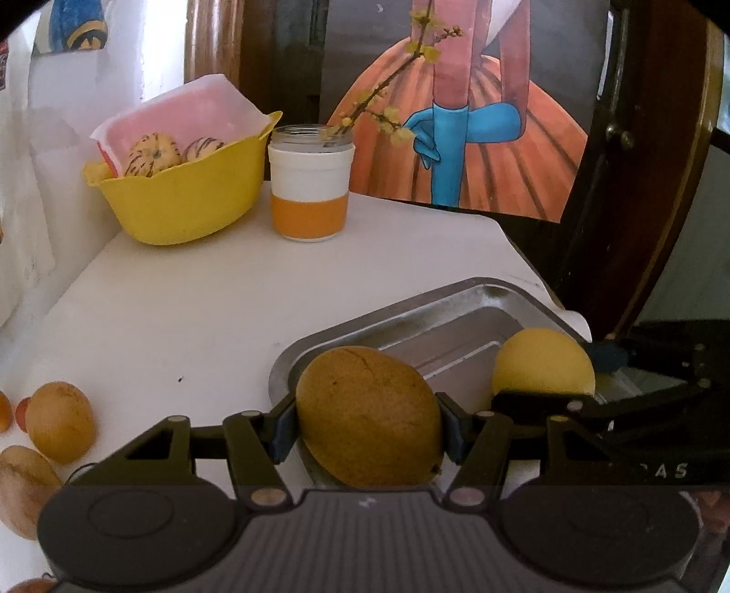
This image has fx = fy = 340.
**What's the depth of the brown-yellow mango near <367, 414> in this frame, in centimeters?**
About 11.2cm.

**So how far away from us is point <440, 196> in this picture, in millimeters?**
681mm.

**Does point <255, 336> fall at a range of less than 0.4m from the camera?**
Yes.

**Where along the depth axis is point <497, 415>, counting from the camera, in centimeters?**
10.4cm, roughly.

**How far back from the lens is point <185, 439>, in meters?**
That's 0.079m.

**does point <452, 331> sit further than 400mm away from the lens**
No.

